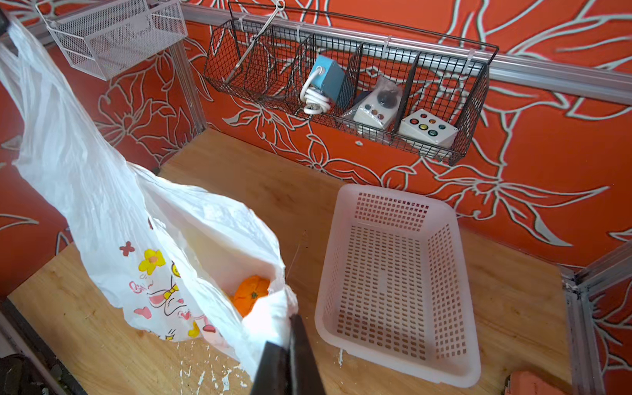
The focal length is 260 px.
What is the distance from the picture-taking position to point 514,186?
0.664m

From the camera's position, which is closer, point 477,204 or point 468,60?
point 468,60

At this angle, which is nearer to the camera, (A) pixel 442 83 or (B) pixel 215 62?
(A) pixel 442 83

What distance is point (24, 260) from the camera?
1.982ft

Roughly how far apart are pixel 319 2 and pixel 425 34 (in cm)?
23.1

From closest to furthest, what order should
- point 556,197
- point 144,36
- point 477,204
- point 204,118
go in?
point 144,36 → point 556,197 → point 477,204 → point 204,118

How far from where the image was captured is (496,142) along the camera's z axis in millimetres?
611

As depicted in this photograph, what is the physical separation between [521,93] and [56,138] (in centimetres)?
71.8

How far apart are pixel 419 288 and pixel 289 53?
0.613 m

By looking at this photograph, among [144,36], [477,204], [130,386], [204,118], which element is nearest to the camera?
[130,386]

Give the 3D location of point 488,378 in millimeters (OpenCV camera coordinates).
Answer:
(314, 310, 538)

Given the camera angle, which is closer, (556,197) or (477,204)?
(556,197)

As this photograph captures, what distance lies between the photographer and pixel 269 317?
0.291ft

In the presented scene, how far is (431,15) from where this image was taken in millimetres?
499

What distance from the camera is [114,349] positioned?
50.8 cm

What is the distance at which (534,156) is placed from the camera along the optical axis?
60.6 centimetres

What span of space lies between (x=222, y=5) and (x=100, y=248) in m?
0.647

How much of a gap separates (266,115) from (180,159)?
341 mm

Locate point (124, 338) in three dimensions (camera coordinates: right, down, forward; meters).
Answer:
(-0.406, 0.278, 0.522)

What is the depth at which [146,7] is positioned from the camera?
594 mm

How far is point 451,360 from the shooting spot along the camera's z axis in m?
0.489

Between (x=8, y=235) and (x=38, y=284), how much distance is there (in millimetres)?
133

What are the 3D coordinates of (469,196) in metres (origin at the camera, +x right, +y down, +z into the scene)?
(0.393, -0.005, 0.725)
